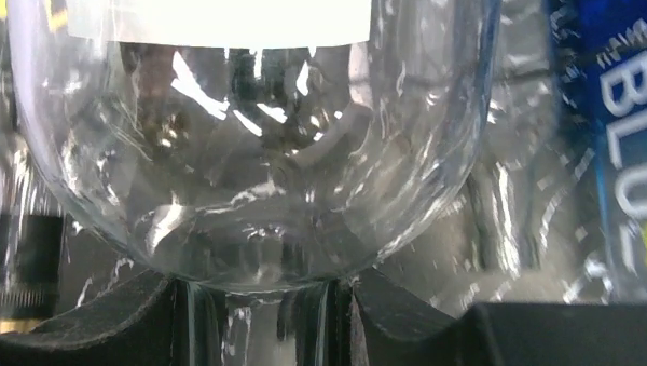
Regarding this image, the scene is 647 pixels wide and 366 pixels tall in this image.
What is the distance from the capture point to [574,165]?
276 mm

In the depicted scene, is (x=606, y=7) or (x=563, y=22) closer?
(x=606, y=7)

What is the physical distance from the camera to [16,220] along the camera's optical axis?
0.541 feet

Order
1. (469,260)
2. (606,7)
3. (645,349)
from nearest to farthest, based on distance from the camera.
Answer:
(645,349)
(606,7)
(469,260)

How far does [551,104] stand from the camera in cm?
28.4

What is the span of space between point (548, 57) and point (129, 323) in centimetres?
28.9

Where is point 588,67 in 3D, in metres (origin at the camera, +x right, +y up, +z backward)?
(0.136, 0.059, -0.249)

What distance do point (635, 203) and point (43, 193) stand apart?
250mm

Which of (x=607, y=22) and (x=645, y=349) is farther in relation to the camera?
(x=607, y=22)

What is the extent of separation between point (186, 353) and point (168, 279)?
0.056 ft

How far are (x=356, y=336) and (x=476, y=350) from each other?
0.036m

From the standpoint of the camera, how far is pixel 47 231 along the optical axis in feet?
0.566

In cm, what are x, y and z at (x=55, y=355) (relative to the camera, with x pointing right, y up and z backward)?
(-2.5, -1.6, -4.2)

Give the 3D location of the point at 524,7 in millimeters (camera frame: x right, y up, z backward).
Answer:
(123, 108, -295)

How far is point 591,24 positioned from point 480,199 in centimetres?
10.5

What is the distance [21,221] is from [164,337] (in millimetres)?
119

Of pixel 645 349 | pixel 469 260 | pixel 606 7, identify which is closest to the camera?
pixel 645 349

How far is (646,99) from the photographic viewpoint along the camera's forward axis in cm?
21.1

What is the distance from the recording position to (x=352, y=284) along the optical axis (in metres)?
0.097

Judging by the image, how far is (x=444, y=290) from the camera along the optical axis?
0.281 m

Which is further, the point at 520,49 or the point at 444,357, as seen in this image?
the point at 520,49

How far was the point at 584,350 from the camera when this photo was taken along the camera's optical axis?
0.110 feet

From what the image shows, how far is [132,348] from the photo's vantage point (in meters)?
0.064
